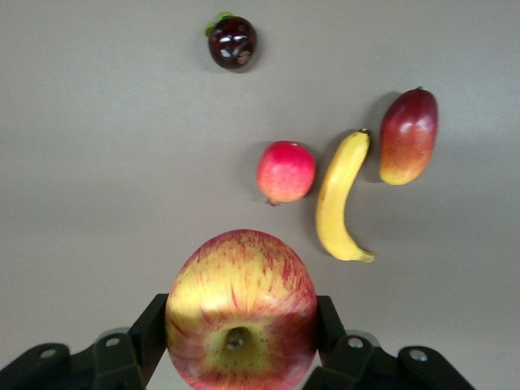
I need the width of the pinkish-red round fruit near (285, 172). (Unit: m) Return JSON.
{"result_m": 0.076}
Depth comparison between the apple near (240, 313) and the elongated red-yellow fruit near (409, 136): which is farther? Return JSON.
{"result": "elongated red-yellow fruit"}
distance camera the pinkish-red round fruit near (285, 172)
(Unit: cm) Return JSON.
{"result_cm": 38.3}
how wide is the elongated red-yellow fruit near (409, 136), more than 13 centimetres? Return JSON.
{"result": false}
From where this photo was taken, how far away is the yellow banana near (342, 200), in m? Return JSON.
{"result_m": 0.425}
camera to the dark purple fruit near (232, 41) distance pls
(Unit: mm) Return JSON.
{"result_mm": 370}
